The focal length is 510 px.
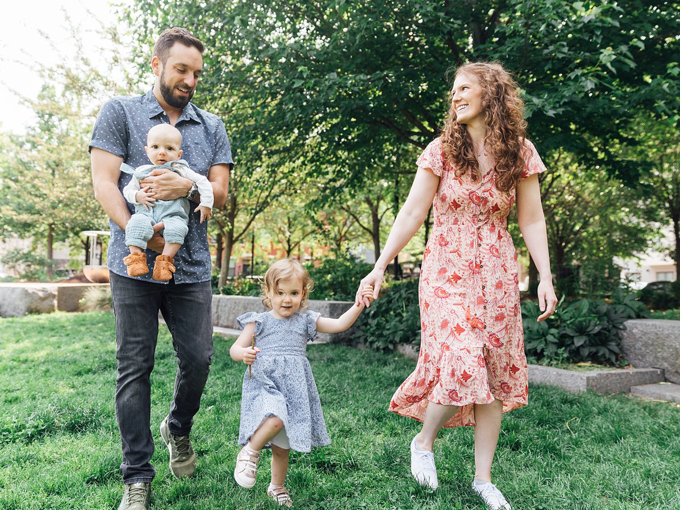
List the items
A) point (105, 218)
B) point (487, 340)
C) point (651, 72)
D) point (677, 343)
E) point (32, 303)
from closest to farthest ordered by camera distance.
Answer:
point (487, 340), point (677, 343), point (651, 72), point (32, 303), point (105, 218)

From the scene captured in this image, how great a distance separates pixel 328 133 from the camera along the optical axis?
7761 mm

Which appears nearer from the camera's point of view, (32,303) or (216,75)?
(216,75)

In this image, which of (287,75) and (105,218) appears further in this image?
(105,218)

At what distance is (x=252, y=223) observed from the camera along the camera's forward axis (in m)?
21.5

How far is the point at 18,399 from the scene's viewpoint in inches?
177

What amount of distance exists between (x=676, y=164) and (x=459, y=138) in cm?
1271

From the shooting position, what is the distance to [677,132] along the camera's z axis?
1132cm

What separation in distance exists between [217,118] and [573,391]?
412 cm

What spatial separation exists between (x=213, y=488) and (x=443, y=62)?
20.8 ft

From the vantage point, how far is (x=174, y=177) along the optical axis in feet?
7.82

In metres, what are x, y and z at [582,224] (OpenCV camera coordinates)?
(7.15, -0.91, 14.90)

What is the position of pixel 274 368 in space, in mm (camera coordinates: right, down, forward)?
(-331, 575, 2575)

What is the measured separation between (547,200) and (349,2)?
33.6 feet

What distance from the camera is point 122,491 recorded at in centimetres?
269

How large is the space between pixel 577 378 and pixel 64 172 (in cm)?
1642

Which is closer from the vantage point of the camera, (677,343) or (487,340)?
(487,340)

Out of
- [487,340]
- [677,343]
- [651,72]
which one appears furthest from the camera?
[651,72]

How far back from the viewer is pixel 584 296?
8.75 meters

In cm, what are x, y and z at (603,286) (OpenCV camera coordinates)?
(459, 54, 879)

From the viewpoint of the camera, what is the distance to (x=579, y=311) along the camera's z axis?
590 centimetres

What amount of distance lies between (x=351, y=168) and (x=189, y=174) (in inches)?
270

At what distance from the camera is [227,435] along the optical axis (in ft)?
11.6
